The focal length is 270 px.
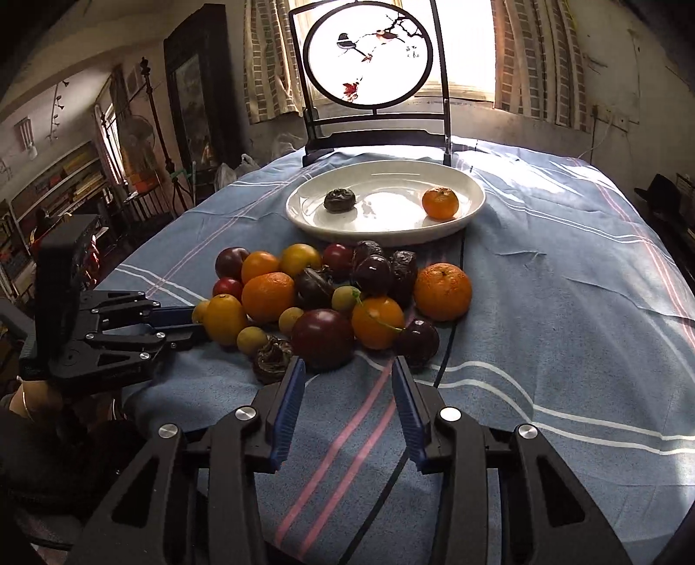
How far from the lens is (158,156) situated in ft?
5.47

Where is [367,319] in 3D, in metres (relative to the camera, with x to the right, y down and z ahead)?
(0.011, 0.014, 0.168)

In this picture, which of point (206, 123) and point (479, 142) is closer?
point (479, 142)

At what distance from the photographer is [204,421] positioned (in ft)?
0.42

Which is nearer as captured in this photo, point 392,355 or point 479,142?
point 392,355

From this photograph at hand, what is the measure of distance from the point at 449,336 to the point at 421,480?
0.10 m

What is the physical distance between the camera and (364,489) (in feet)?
0.34

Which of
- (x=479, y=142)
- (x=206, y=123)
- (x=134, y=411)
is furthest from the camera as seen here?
(x=206, y=123)

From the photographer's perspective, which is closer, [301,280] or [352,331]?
[352,331]

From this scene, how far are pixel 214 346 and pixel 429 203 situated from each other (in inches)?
10.51

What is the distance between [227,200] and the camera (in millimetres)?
479

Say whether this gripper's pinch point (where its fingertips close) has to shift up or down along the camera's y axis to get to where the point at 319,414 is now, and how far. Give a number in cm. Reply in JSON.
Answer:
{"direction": "down", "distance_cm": 3.1}

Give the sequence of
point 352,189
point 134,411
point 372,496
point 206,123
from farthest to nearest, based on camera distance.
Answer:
1. point 206,123
2. point 352,189
3. point 134,411
4. point 372,496

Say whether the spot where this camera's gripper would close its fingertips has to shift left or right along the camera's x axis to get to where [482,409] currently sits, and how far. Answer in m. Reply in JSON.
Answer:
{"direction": "right", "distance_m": 0.068}

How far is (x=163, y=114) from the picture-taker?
1.35 meters

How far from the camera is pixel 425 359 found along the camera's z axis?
6.08 inches

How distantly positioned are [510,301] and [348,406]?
147mm

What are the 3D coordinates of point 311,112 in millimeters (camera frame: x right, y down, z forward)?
(-97, -472, 567)

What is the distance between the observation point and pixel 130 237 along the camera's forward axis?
248.0 centimetres

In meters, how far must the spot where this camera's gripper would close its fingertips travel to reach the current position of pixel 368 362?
0.04

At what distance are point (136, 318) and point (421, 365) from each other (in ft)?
0.79

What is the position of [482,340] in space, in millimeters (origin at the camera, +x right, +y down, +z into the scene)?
(85, 28, 155)

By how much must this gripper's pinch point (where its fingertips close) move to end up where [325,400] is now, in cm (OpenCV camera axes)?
(-1.5, 2.5, 2.0)

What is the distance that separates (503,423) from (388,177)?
0.39 meters

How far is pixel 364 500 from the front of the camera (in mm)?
99

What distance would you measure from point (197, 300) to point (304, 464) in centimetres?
21.6

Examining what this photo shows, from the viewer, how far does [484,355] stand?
14.3 centimetres
